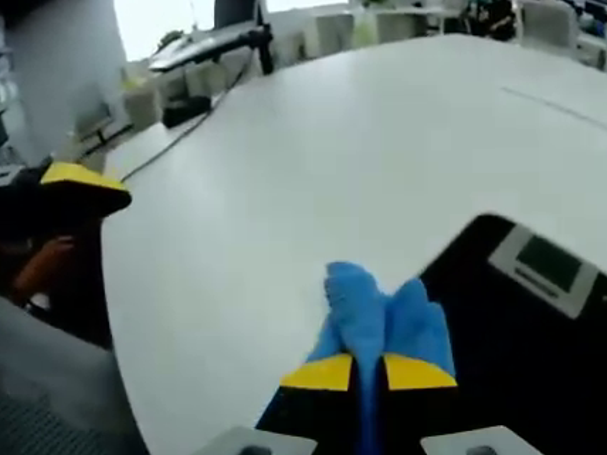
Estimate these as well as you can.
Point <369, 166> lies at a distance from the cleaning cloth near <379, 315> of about 16 centimeters.
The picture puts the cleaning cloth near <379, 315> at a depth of 11 centimeters.
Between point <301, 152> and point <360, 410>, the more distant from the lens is point <301, 152>.
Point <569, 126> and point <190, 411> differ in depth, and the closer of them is point <190, 411>.
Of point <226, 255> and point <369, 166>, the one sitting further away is point <369, 166>.
